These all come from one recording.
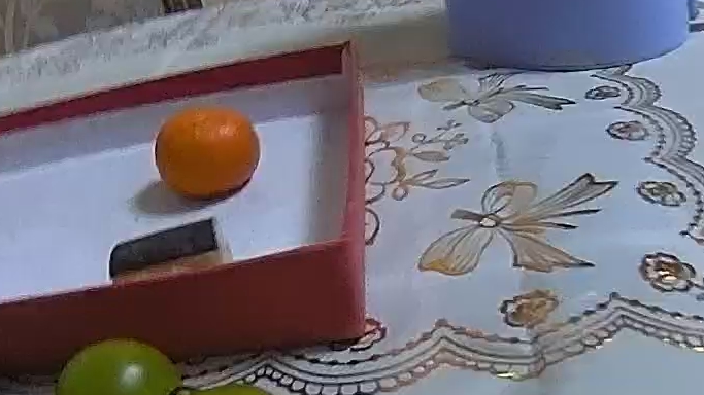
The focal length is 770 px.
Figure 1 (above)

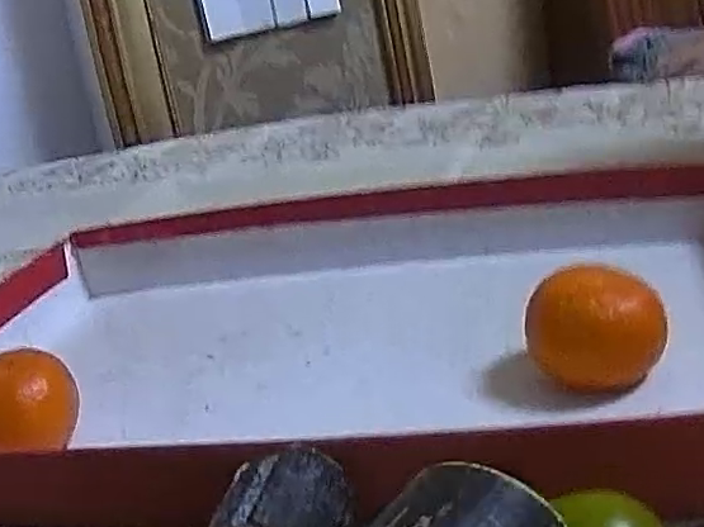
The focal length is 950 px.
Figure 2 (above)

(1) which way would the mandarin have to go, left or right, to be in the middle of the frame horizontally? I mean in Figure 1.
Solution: right
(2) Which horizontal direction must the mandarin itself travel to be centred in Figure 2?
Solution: left
